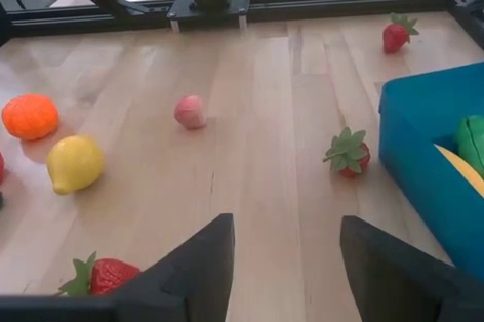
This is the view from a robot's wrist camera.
Q: Suppose the picture is reflected across a vertical line. Would the red strawberry at (x=397, y=32) then sit to the right or left of the yellow lemon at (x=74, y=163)?
A: Left.
Q: After turning the picture upside down, would the yellow lemon end up nearer the bottom edge than the red strawberry at (x=397, y=32)?
A: No.
Q: A gripper sweeps horizontally across the image from the left edge to the right edge. Which does it pass first, the yellow lemon or the green pepper at (x=482, y=148)?
A: The yellow lemon.
Q: If the camera's near clipping plane were pushed steadily outward, which of the yellow lemon or the red strawberry at (x=397, y=32) would get clipped first?
A: The yellow lemon.
